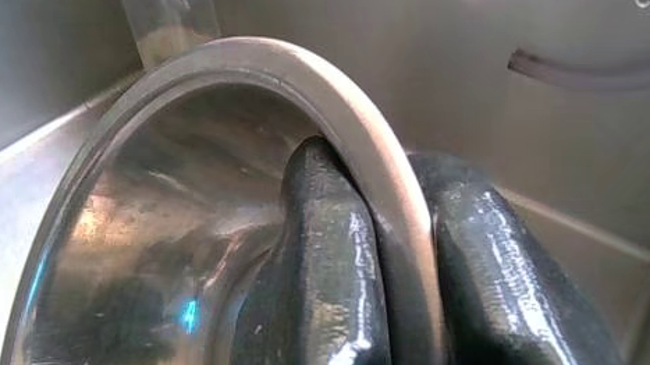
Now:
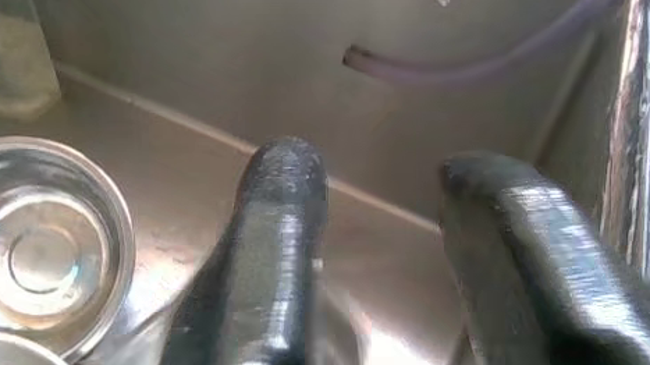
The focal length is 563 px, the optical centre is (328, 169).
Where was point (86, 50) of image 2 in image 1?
hidden
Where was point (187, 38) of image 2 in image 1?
[351, 46]
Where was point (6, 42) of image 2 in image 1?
hidden
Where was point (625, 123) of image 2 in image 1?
out of view
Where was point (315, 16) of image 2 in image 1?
[481, 22]
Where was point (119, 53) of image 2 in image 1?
hidden
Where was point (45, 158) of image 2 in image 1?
hidden
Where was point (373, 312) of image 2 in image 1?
hidden
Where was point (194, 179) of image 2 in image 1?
hidden
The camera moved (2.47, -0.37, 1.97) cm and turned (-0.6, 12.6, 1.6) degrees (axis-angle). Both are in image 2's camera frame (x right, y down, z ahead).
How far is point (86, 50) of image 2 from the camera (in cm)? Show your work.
Match in image 1: hidden, so can't triangulate
Depth ≈ 51.0 cm
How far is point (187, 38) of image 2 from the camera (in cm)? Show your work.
Match in image 1: (351, 46)
Lens distortion: small
Without the rotation = (351, 46) rotated by (0.6, -12.6, -1.6) degrees = (222, 39)
Shift in x = 222 - 187 = 35 px
Pixels from centre = 222 - 328 = -106 px
Depth = (focal length × move right - pixels from centre × move ahead) / shift = (563 × 2.47 - (-106) × 1.97) / 35 = (1390.61 - (-208.82)) / 35 = 1599.43 / 35 = 45.7 cm
